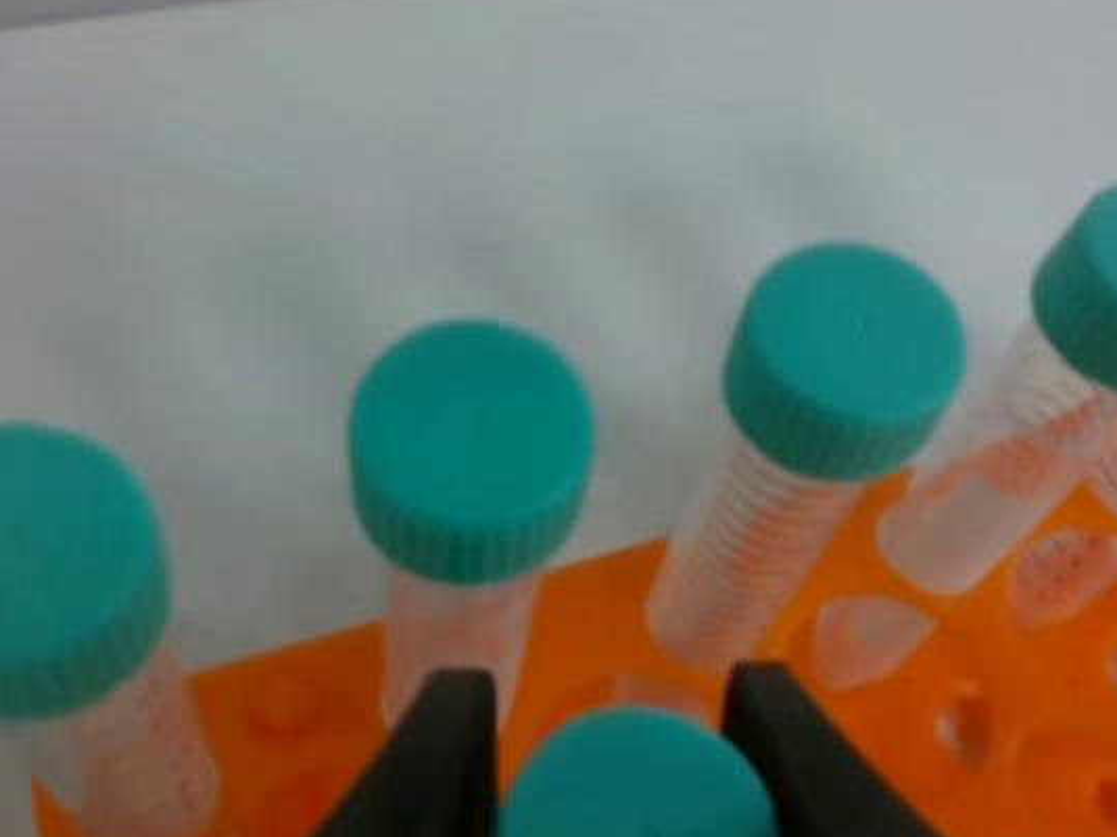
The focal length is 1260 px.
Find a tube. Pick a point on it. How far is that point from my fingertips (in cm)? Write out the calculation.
Where the fingertips would meet: pixel (611, 754), depth ≈ 12.4 cm
Tube: pixel (635, 827), depth ≈ 9.3 cm
Ahead = object depth - fingertip depth = 9.3 - 12.4 = -3.1 cm
Right of the fingertips ≈ 0.1 cm
Down from the fingertips ≈ -0.2 cm
Total distance = √(ahead² + right² + down²) = √((-3.1)² + 0.1² + (-0.2)²) = 3.1 cm
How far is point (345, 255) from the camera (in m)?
0.27
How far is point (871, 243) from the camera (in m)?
0.29
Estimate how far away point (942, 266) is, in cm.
28.9
